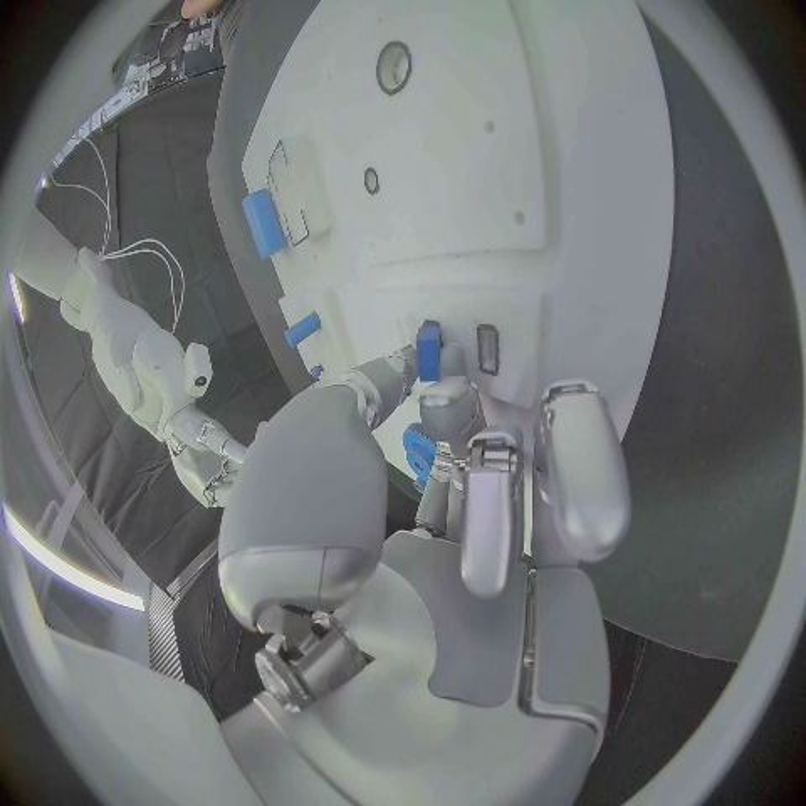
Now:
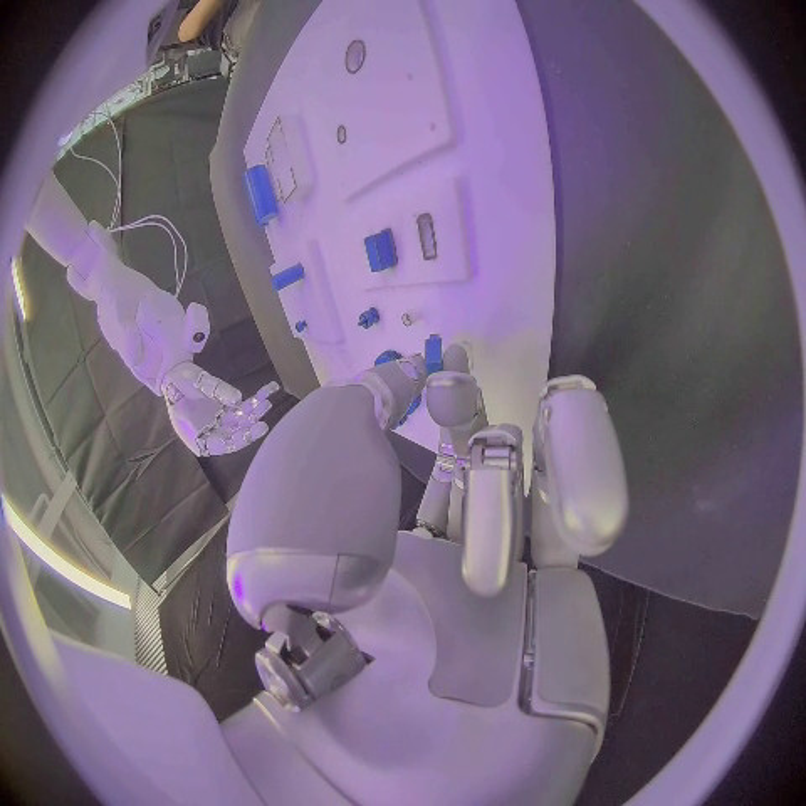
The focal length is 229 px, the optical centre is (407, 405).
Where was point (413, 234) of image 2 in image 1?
[470, 340]
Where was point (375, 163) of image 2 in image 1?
[422, 236]
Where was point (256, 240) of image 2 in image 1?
[261, 263]
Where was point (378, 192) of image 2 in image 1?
[422, 268]
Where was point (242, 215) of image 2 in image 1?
[244, 233]
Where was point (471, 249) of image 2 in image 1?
[538, 374]
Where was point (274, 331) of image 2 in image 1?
[284, 353]
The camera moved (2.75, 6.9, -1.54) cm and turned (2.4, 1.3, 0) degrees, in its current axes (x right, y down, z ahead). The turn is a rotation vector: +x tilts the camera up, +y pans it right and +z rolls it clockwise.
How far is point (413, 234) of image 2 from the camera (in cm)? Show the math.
Match in image 1: (470, 340)
Lens distortion: too large to triangulate
Estimated depth: about 13.9 cm
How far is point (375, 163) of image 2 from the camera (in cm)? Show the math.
Match in image 1: (422, 236)
Lens distortion: too large to triangulate
Estimated depth: about 12.5 cm
